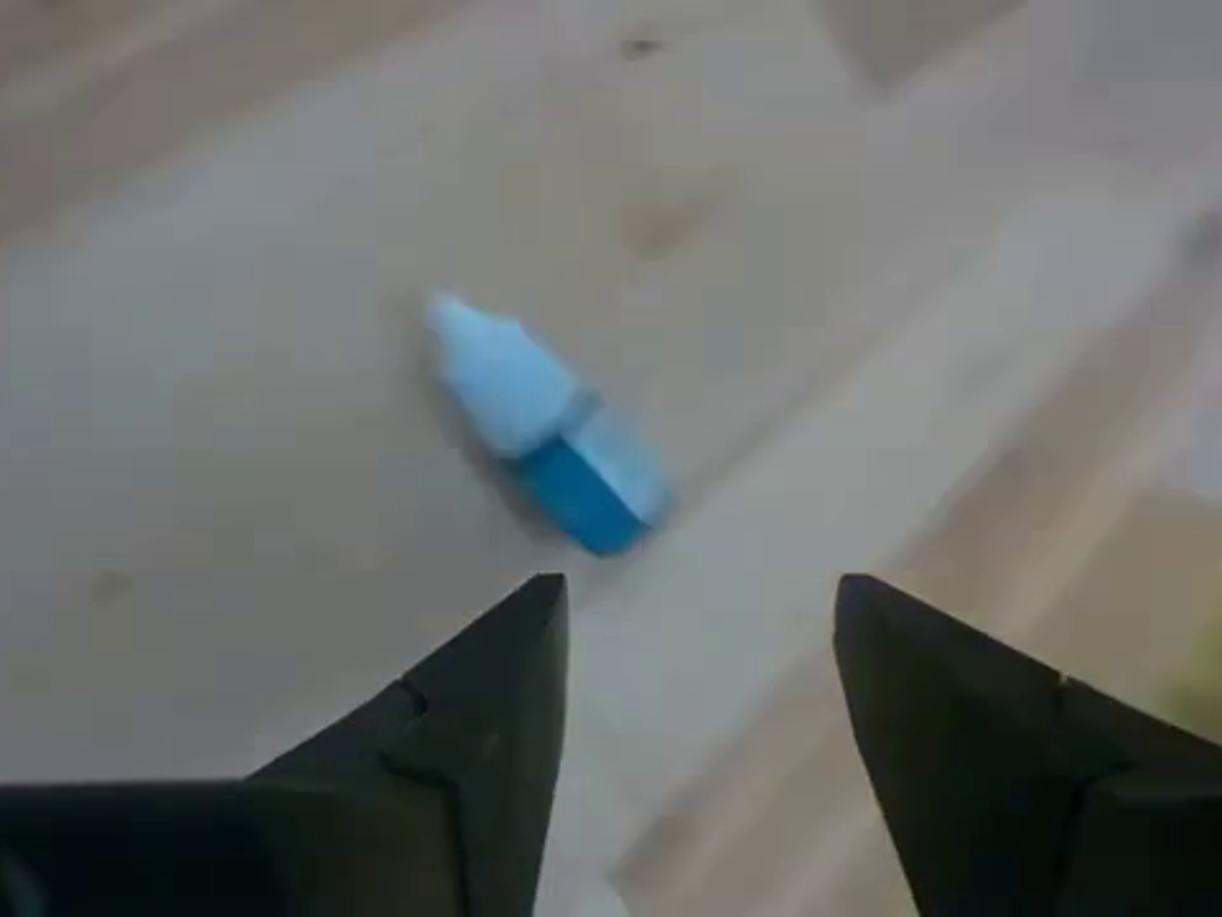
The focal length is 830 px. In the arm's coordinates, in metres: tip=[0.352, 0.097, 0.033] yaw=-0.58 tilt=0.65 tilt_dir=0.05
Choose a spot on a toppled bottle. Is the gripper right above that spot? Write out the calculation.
Toppled bottle: at (548, 454)
Where the gripper would land: (549, 567)
Gap right in the picture: about -0.007 m
Gap up in the picture: about 0.019 m
Picture right, in the arm's axes = (cos(yaw), sin(yaw)) = (cos(-0.58), sin(-0.58)) = (0.836, -0.548)
Picture up, in the arm's axes = (-sin(yaw), cos(yaw)) = (0.548, 0.836)
Move = gap right * picture right + gap up * picture up = -0.007 * (0.836, -0.548) + 0.019 * (0.548, 0.836) = (0.005, 0.020) m
New position = tip + move = (0.352, 0.097) + (0.005, 0.020) = (0.357, 0.117) m
Distance to move = sqrt(0.005^2 + 0.020^2) = 0.021 m
Lined up (within 0.02 m)? 0.021 >= 0.02, so no
